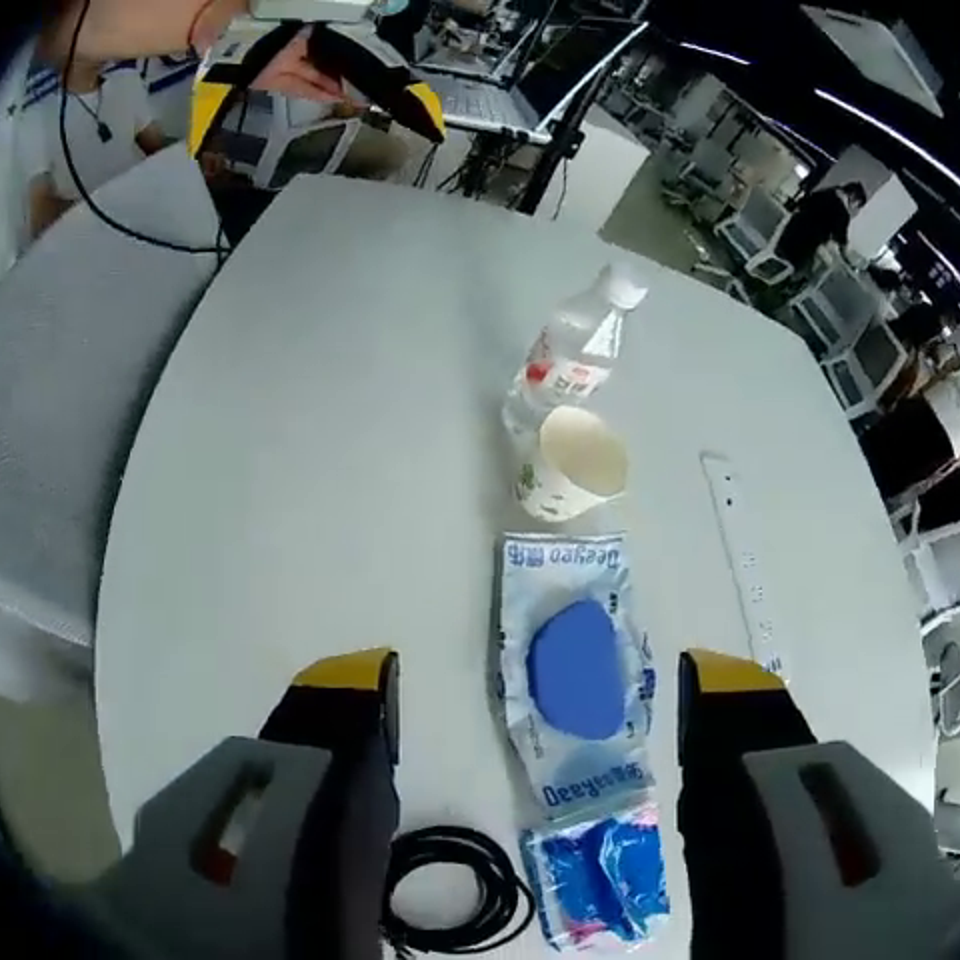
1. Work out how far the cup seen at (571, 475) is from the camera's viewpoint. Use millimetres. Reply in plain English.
From where the picture was taken, the cup seen at (571, 475) is about 284 mm away.
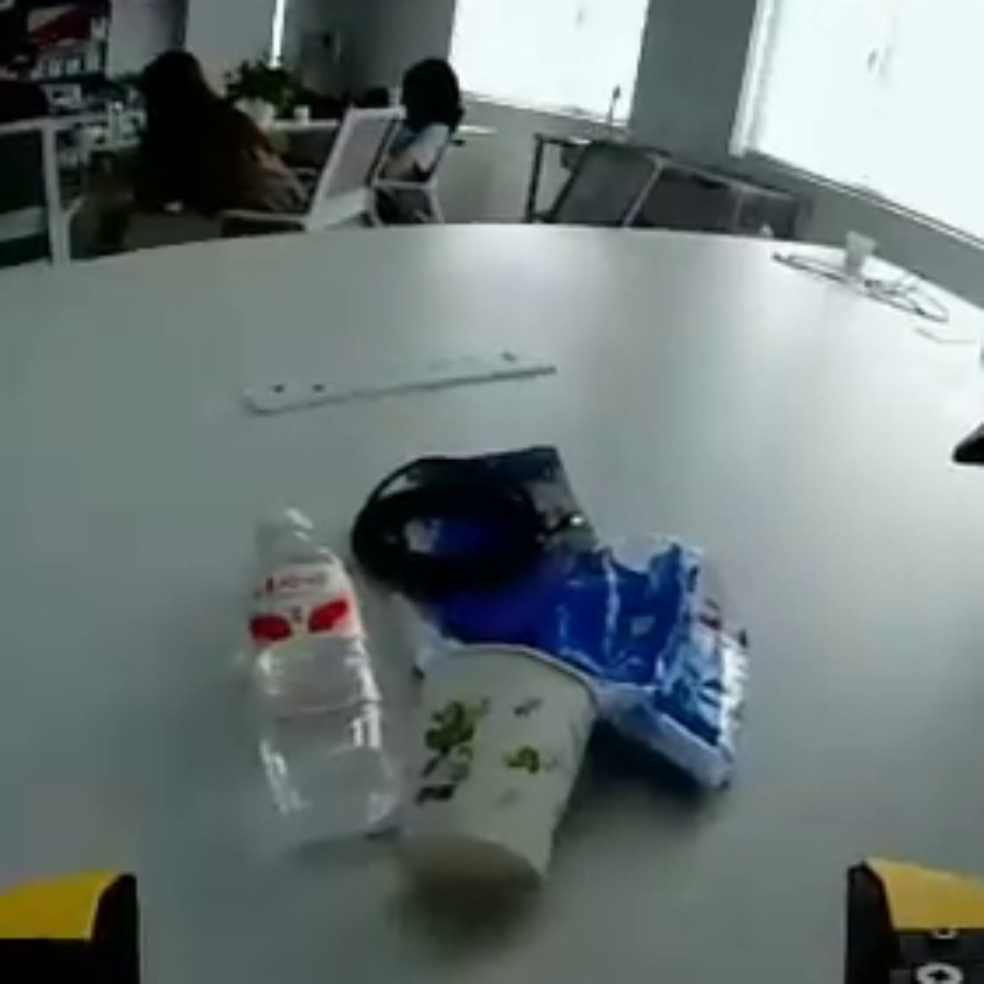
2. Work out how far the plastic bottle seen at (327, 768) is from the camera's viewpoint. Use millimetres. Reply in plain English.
From where the picture was taken, the plastic bottle seen at (327, 768) is about 265 mm away.
